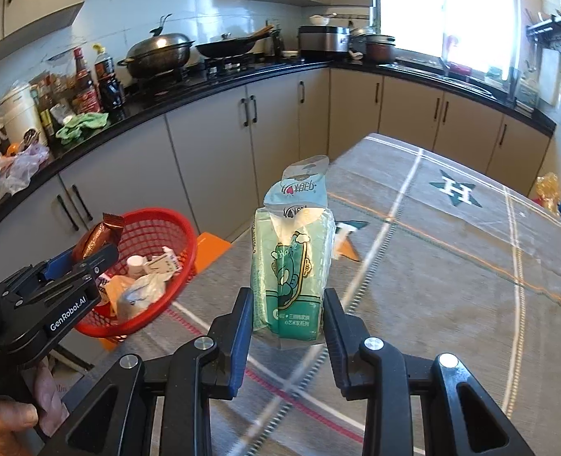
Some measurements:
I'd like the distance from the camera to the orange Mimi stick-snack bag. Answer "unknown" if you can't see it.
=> unknown
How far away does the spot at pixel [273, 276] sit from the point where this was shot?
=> ~11.8 centimetres
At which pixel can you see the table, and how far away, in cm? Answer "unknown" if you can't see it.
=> [455, 274], 23.9 centimetres
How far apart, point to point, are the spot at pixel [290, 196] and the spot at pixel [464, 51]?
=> ~199.1 centimetres
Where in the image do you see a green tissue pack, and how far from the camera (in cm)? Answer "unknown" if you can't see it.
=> [290, 266], 11.7 centimetres
